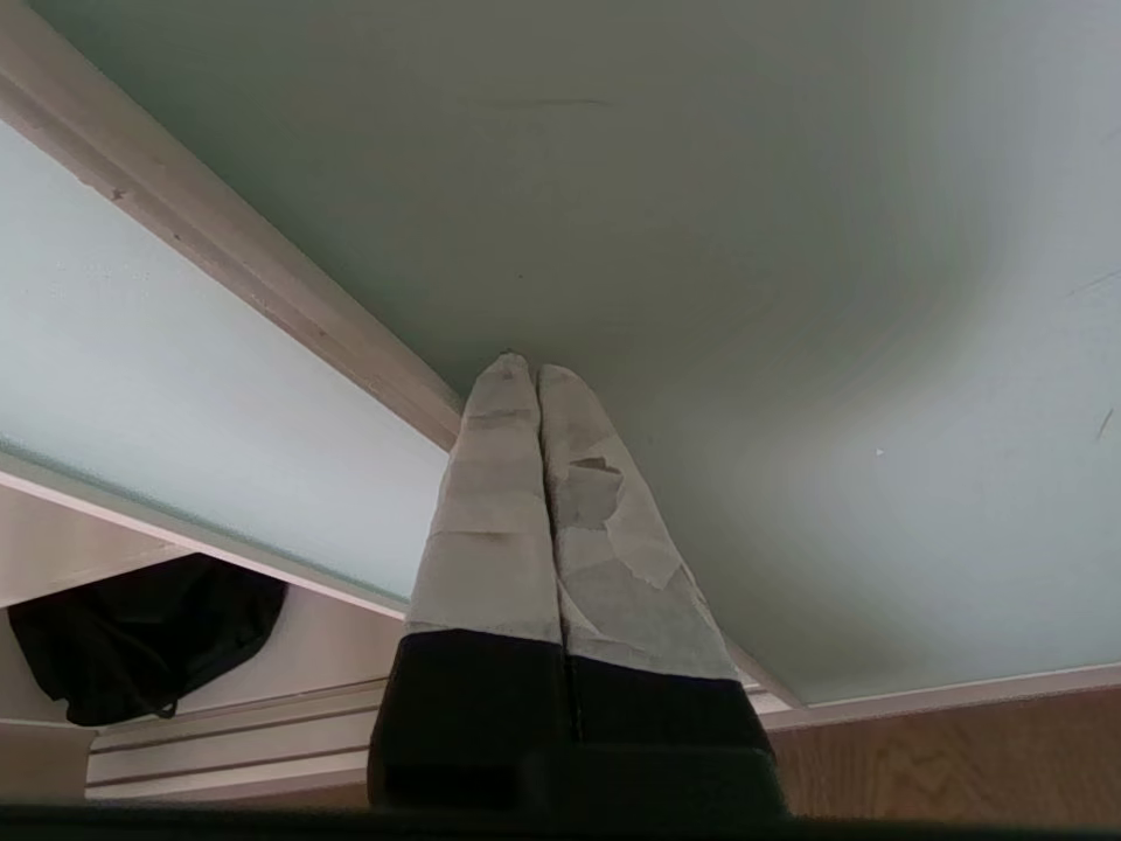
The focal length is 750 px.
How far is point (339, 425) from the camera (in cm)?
21.8
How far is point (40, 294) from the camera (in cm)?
16.3
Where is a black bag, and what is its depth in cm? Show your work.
Location: (138, 634)
Edge pixels: (35, 677), (280, 606)
Apparent size = sqrt((280 - 35)**2 + (677 - 606)**2) = 255 px
Real size ~ 32.8 cm
Depth = focal length * real size / apparent size = 750 * 32.8 / 255 = 96.5 cm
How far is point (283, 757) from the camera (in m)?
0.898
